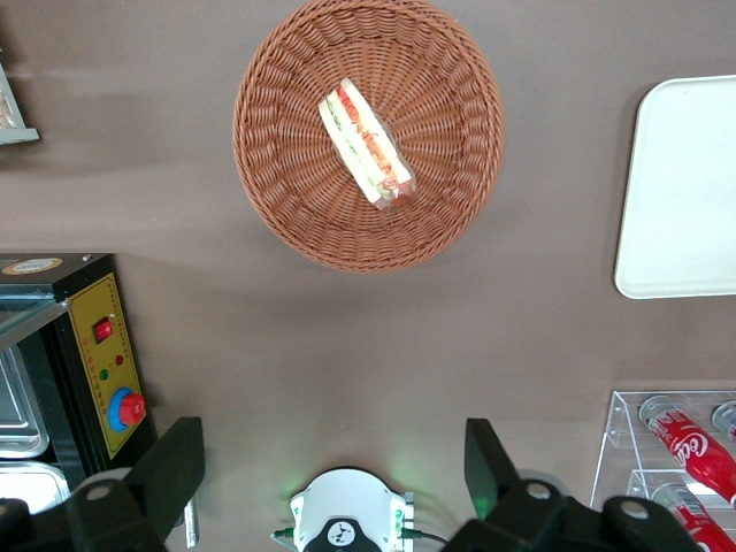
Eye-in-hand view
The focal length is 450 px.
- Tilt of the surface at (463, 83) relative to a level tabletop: 64 degrees
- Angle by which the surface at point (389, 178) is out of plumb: 60 degrees
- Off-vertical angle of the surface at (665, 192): 90 degrees
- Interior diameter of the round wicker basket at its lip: 274 mm
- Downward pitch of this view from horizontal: 69 degrees
